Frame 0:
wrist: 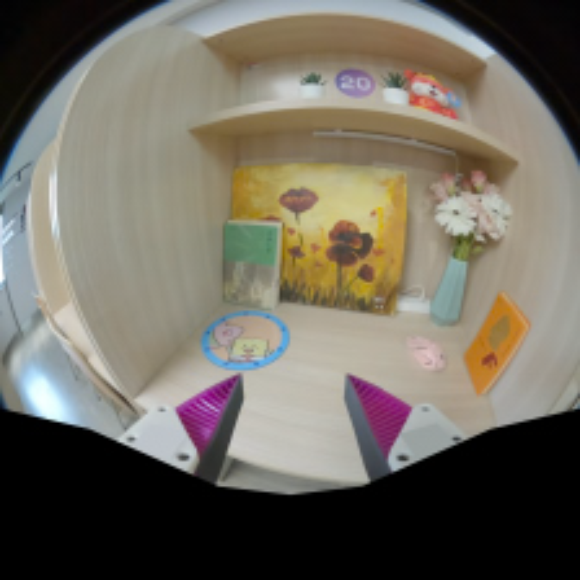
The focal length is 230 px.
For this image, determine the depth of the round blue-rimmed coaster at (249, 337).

54 cm

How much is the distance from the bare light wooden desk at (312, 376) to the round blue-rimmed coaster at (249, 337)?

19 cm

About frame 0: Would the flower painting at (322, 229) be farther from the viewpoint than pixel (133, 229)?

Yes

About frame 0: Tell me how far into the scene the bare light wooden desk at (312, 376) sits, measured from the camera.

43 cm

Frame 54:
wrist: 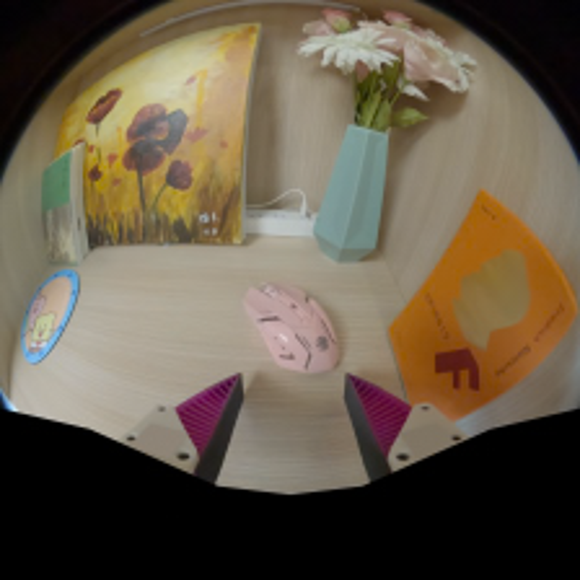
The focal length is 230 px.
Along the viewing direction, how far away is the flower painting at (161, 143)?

24 cm

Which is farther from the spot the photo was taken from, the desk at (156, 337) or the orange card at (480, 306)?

The desk

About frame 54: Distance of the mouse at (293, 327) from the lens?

20 cm

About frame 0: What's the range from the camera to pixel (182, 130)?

36 cm

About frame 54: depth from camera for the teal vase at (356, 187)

24 cm

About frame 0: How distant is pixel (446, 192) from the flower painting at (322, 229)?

35 cm

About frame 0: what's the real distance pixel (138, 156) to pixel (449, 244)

81 cm

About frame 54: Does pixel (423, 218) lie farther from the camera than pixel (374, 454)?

Yes

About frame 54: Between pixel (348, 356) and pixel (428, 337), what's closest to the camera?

Pixel (428, 337)

